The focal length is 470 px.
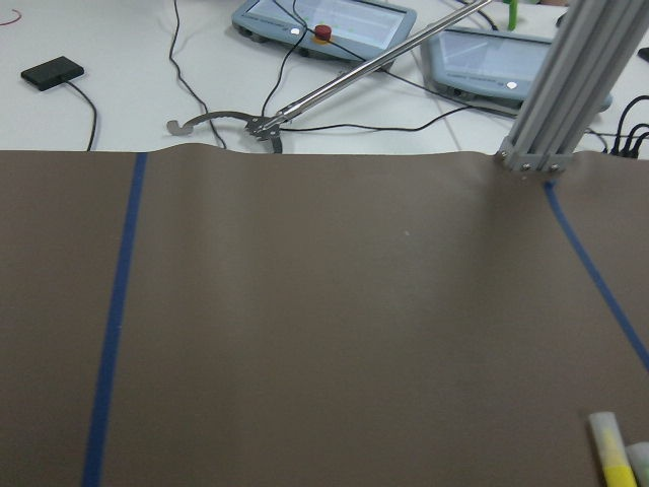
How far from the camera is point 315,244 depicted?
40.4cm

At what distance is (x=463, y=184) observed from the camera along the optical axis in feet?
1.556

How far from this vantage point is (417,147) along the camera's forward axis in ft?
2.251

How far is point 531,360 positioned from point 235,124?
492mm

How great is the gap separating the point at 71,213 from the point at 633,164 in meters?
0.580

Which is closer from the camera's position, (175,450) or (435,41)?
(175,450)

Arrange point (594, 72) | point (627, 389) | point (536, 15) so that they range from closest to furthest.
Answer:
point (627, 389), point (594, 72), point (536, 15)

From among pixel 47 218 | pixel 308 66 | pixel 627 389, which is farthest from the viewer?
pixel 308 66

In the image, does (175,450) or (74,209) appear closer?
(175,450)

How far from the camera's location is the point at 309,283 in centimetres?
37.7

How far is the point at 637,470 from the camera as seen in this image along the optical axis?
0.309m

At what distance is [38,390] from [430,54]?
2.527ft

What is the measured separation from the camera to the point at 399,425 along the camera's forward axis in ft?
1.021

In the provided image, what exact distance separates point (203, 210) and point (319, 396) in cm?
19.3

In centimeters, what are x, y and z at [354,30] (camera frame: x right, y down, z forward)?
(5.3, -38.1, 83.6)

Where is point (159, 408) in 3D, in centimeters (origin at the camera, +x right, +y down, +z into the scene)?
(-10.6, 10.4, 30.2)

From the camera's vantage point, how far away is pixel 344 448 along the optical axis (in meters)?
0.298

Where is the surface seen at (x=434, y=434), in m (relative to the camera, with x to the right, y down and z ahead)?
(0.072, 0.125, 0.310)

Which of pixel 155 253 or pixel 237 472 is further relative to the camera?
pixel 155 253

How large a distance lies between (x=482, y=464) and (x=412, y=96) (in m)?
0.608

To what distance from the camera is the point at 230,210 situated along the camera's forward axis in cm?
41.8

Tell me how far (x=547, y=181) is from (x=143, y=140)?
1.637 feet

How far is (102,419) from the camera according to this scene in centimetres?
29.3
